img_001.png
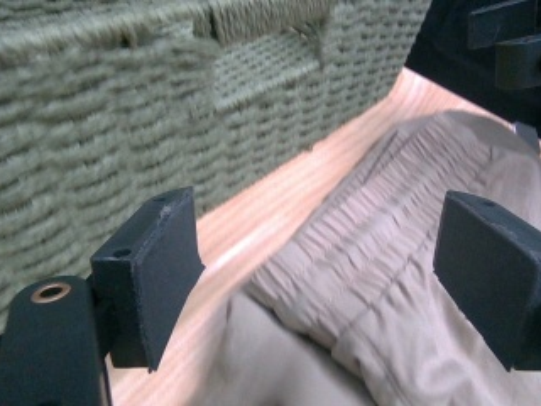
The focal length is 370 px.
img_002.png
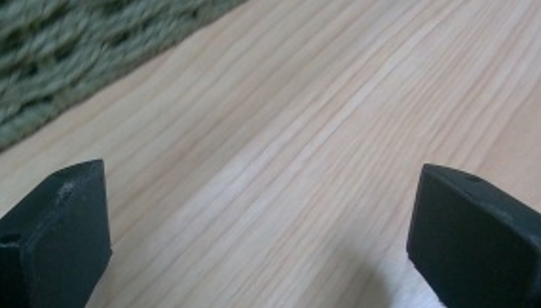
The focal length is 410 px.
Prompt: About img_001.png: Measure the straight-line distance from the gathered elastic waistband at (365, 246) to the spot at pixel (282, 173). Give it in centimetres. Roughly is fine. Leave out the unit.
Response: 8

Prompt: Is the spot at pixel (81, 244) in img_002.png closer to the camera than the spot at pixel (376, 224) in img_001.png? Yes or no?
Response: Yes

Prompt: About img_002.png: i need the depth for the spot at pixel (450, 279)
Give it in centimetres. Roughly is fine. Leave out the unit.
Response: 8

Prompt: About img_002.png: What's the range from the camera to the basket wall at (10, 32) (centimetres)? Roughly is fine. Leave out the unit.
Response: 9

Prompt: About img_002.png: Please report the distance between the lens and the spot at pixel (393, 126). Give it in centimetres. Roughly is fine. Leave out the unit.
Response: 14

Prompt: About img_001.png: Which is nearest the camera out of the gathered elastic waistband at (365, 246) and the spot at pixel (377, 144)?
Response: gathered elastic waistband at (365, 246)

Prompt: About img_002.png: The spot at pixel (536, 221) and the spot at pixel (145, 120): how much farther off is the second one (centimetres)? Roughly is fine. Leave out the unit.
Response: 5

